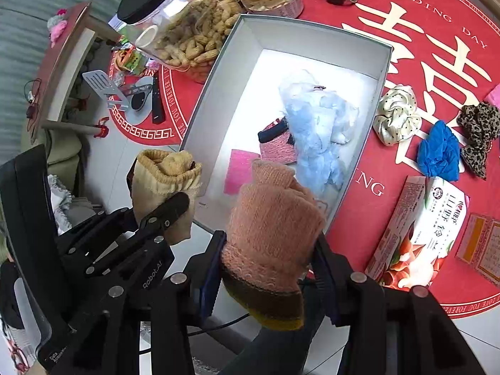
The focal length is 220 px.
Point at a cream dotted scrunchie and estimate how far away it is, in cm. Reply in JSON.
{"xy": [398, 116], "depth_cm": 21.2}
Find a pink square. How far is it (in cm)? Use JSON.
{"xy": [239, 170], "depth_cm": 31.9}
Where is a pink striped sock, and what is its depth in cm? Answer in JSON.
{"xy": [277, 145], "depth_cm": 27.6}
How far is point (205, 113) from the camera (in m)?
0.270
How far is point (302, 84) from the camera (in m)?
0.259
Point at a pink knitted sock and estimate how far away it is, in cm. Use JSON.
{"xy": [273, 223], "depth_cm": 10.0}
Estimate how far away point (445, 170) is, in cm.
21.0
